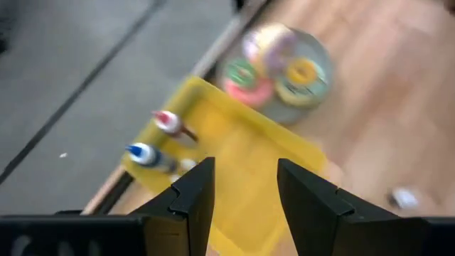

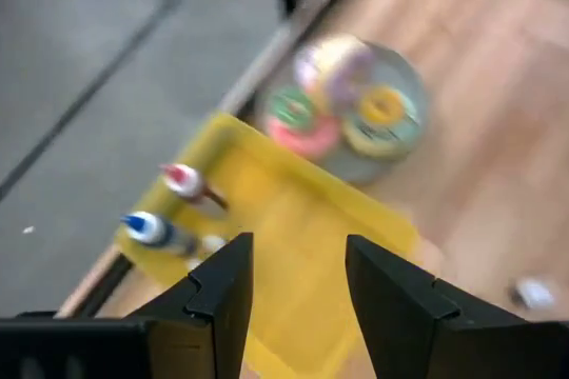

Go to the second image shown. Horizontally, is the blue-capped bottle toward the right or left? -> Left.
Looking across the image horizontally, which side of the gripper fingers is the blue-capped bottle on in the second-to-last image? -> Left.
